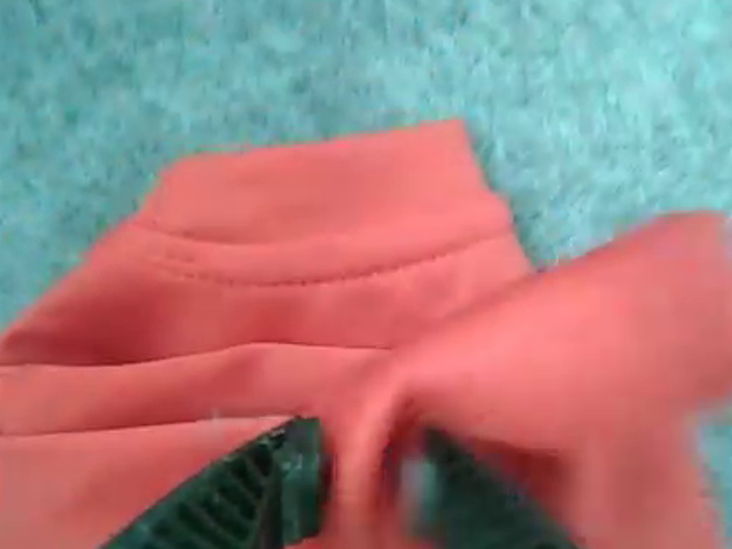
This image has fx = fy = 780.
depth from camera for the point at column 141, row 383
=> 149 millimeters
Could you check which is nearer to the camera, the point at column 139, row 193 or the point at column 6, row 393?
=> the point at column 6, row 393
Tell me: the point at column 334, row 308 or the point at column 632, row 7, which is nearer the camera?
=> the point at column 334, row 308
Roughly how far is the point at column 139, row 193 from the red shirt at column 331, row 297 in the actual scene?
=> 50 millimeters
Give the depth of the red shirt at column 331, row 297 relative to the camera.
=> 157 millimeters
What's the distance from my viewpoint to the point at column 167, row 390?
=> 150 millimeters
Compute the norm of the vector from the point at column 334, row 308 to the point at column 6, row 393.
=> 63 millimeters
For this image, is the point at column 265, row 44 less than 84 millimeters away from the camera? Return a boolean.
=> false
